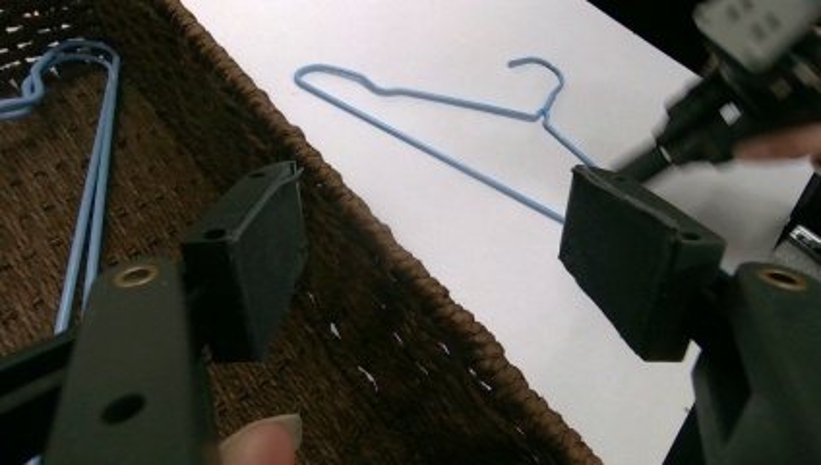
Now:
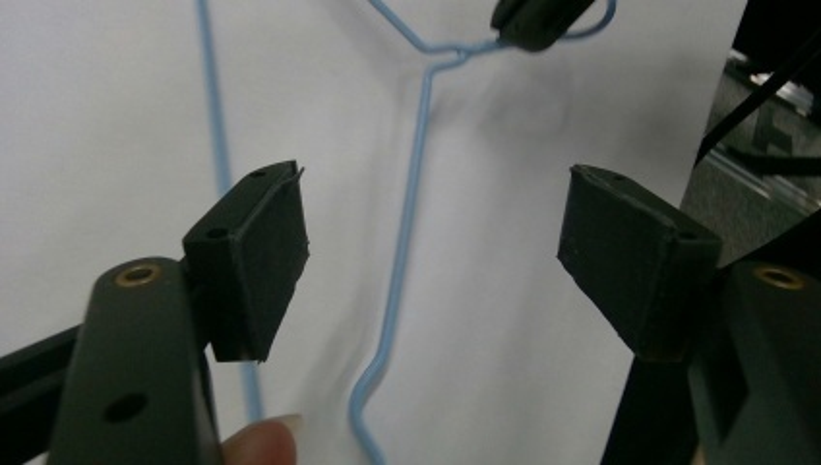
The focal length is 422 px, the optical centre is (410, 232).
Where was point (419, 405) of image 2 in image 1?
[589, 326]
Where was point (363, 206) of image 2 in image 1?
[561, 217]
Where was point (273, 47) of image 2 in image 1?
[515, 125]
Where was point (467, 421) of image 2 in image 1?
[616, 344]
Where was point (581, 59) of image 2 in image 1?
[694, 176]
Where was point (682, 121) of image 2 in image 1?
[763, 228]
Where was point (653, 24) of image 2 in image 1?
[745, 167]
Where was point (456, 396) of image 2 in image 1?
[610, 328]
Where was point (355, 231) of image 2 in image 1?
[556, 228]
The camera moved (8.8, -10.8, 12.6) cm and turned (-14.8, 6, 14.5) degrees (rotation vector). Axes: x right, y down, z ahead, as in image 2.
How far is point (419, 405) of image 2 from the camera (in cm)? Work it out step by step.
Match in image 1: (589, 326)
Lens distortion: small
Corrected for the turn = (589, 326) rotated by (14.8, -6, -14.5) degrees = (541, 175)
Disparity in y = 175 - 405 = -230 px
Pixels from centre = 175 - 232 = -57 px
Depth = (focal length × move down - pixels from centre × move ahead) / disparity = (422 × (-10.8) - (-57) × 12.6) / (-230) = (-4557.6 - (-718.2)) / (-230) = -3839.4 / (-230) = 16.7 cm
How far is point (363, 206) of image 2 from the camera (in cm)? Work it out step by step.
Match in image 1: (561, 217)
Lens distortion: small
Corrected for the turn = (561, 217) rotated by (14.8, -6, -14.5) degrees = (497, 74)
Disparity in x = 497 - 363 = 134 px
Pixels from centre = 497 - 410 = 87 px
Depth = (focal length × move right - pixels from centre × move ahead) / disparity = (422 × 8.8 - 87 × 12.6) / 134 = (3713.6 - 1096.2) / 134 = 2617.4 / 134 = 19.5 cm
